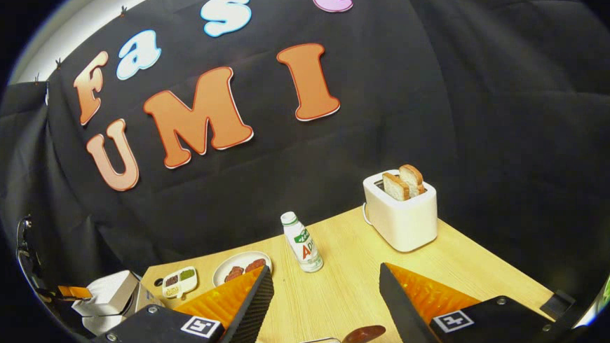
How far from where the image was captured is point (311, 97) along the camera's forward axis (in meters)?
0.736

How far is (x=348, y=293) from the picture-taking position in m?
0.398

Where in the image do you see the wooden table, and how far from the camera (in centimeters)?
(354, 277), 44.1 centimeters

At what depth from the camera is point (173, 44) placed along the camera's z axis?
0.591m

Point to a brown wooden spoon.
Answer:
(357, 337)

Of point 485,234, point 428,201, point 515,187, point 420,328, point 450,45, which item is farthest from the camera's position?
point 485,234

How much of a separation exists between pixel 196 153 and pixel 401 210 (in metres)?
0.674

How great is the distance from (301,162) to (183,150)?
0.431 meters

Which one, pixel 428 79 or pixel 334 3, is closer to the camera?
pixel 334 3

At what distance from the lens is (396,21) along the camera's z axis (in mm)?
686

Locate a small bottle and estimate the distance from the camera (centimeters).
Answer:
[301,242], 47.7 centimeters

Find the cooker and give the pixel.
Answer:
[112, 294]

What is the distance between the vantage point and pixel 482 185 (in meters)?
0.708

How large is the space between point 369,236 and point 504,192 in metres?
0.575

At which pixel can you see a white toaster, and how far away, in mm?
(401, 214), 411 mm

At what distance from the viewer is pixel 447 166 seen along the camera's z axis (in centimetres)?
88.1

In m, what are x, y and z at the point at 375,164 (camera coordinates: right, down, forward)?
(0.268, -0.029, 0.834)

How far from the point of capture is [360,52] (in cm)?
70.9

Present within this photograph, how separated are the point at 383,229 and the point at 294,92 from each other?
560 millimetres

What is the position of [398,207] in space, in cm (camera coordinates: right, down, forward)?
(18.2, 8.1, 41.1)

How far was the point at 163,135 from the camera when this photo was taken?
0.690m

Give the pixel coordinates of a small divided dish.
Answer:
(180, 281)

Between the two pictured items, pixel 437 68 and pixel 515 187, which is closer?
pixel 515 187
